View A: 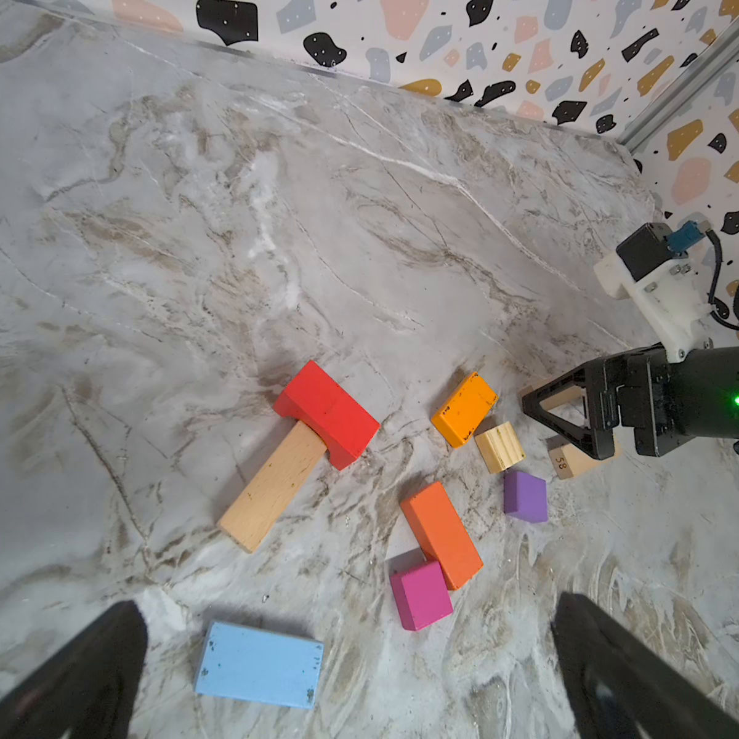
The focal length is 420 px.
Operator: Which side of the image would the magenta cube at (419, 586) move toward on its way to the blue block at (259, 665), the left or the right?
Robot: left
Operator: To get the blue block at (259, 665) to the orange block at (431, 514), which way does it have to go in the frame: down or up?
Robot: up
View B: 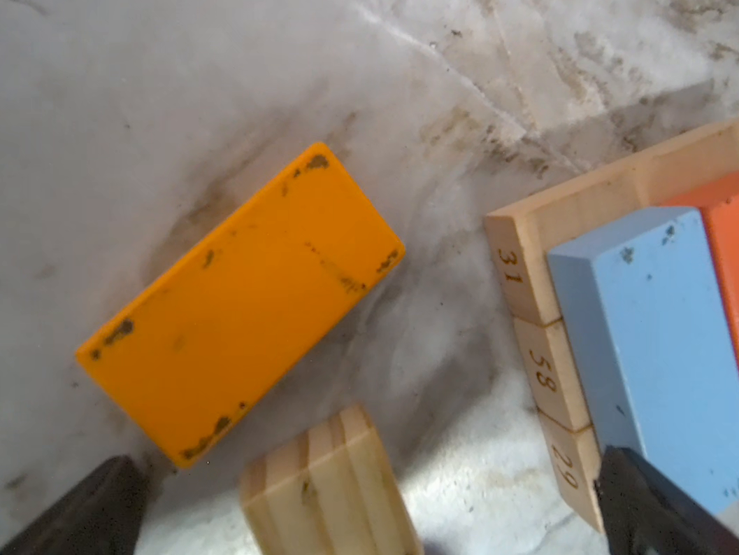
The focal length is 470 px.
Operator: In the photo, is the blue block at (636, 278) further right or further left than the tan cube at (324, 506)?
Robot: right
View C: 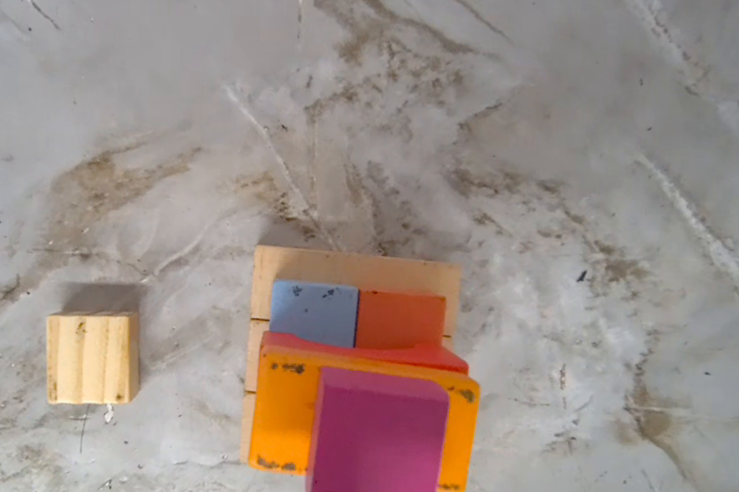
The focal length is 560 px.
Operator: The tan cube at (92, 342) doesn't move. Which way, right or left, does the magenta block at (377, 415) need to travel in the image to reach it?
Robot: left
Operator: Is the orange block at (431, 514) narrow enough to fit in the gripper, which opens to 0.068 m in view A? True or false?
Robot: true
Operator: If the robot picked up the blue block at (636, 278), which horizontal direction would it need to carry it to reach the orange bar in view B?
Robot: left
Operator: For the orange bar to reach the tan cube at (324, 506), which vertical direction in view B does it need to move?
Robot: down
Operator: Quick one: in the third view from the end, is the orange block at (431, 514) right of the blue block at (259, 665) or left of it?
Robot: right
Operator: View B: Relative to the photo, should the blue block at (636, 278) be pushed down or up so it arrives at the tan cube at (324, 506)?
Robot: down
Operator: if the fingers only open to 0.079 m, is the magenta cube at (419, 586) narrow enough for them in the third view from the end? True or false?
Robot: true
